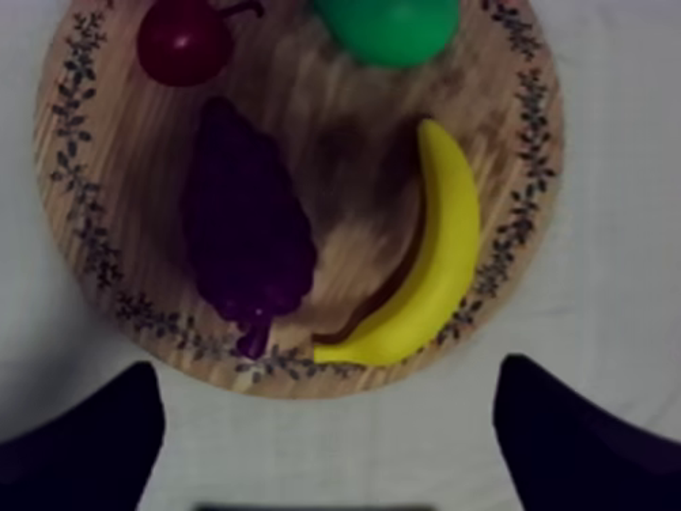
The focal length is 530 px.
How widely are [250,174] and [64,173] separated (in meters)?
0.10

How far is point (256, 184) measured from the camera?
24.2 cm

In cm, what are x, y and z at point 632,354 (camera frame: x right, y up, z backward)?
(23.5, -8.0, -37.5)

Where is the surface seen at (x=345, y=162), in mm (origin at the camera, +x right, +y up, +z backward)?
(3, 51, -287)

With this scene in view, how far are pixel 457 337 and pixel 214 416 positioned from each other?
0.522ft

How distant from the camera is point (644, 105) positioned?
318 mm

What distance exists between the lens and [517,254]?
315 mm

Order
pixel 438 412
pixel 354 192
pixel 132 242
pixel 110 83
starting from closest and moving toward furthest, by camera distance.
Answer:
pixel 110 83
pixel 132 242
pixel 354 192
pixel 438 412

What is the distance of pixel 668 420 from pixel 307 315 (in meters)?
0.37

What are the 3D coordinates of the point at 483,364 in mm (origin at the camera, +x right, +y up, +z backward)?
(96, -74, -343)

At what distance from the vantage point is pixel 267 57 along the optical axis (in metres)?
0.26

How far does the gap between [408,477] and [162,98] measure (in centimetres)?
29.9

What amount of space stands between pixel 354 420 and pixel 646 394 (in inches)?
10.38

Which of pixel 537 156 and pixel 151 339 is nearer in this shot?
pixel 151 339

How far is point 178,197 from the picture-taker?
0.27 m

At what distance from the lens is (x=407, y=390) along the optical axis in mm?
336

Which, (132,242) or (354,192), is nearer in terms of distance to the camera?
(132,242)

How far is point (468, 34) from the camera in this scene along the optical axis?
0.28 meters

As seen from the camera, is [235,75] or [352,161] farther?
[352,161]

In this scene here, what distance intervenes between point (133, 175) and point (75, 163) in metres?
0.03

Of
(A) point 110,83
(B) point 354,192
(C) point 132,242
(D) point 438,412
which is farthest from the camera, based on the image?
(D) point 438,412

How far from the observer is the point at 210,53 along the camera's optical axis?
228 millimetres

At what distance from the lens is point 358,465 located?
345mm
